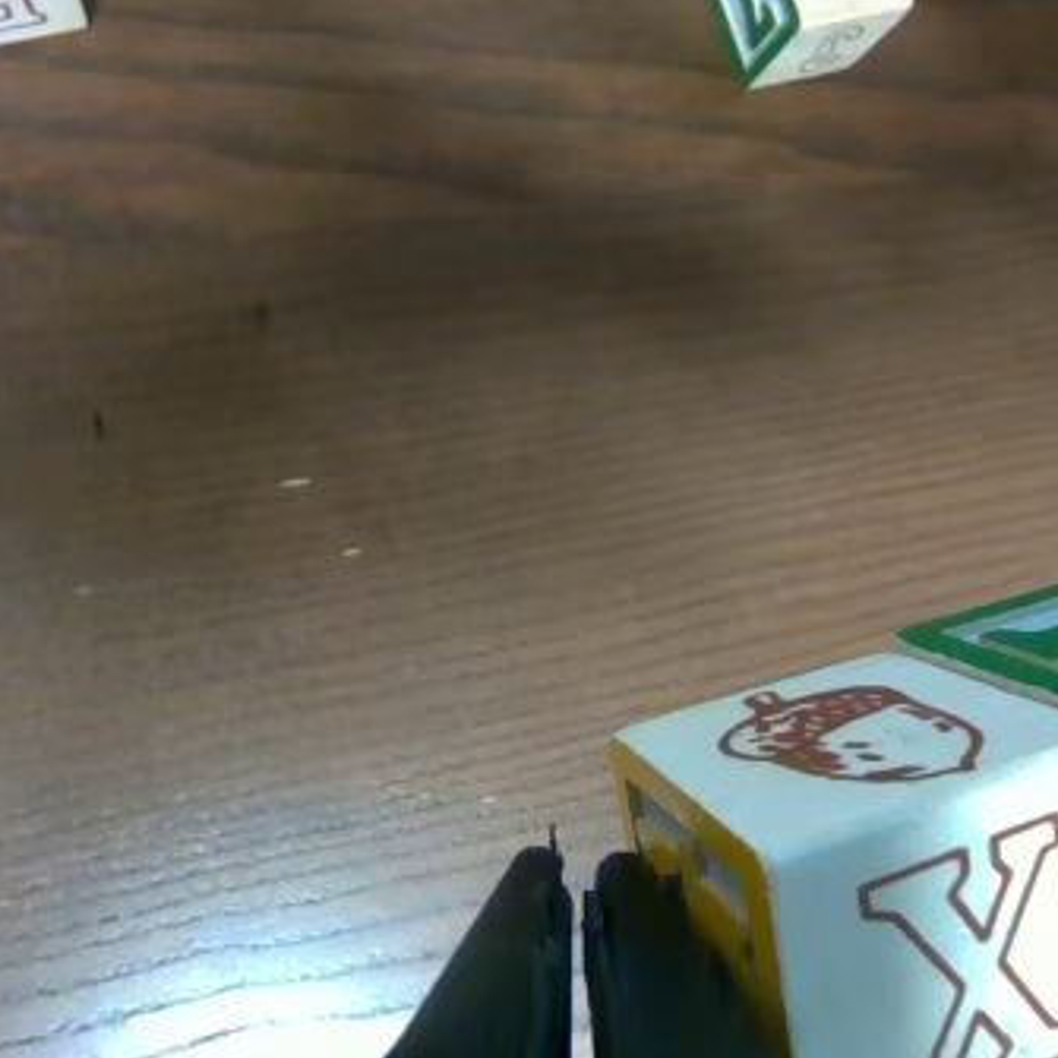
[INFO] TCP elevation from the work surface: 11.8 cm
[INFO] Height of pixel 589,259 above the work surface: 0.0 cm
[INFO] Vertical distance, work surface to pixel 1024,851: 14.1 cm
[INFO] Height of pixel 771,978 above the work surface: 13.8 cm
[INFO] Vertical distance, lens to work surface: 21.2 cm
